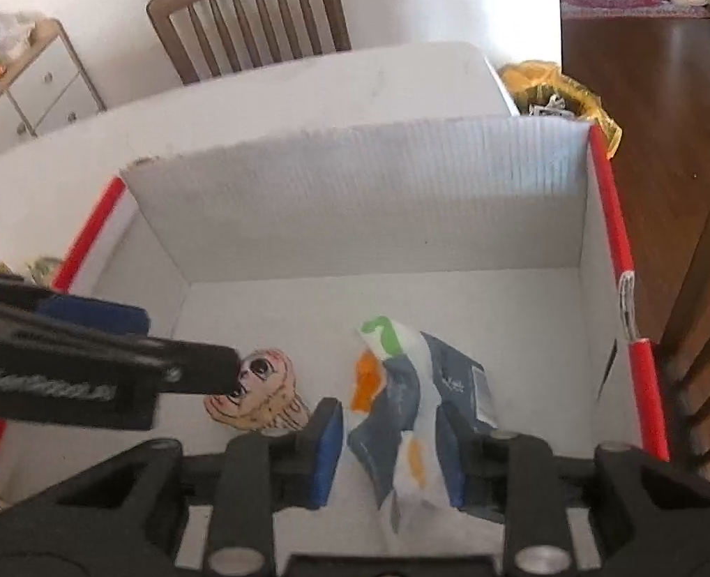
is pixel <508, 63> further away than 60 inches from cam
True or false? False.
Camera-to-pixel <137, 345> range? Answer in a sentence. It's 5.9 inches away.
How far back from the lens is pixel <696, 97>? Tell me briefly. 59.1 inches.
